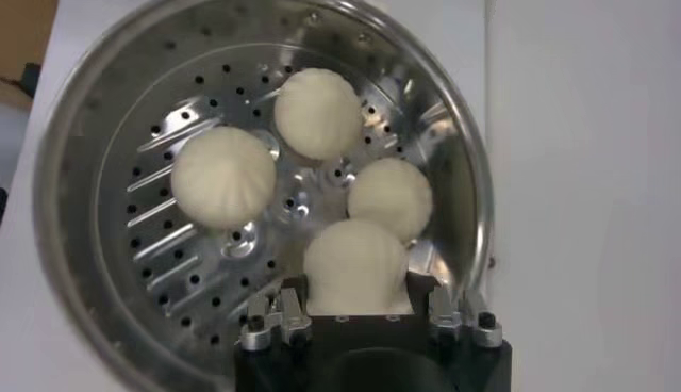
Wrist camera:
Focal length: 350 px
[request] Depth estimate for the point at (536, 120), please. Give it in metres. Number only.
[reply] 0.490
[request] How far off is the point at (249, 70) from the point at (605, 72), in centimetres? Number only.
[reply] 48.2
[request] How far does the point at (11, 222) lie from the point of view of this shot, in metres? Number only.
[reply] 0.355
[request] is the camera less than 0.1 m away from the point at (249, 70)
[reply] Nope
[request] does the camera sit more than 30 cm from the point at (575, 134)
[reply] Yep
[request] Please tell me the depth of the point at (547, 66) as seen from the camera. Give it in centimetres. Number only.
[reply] 48.7
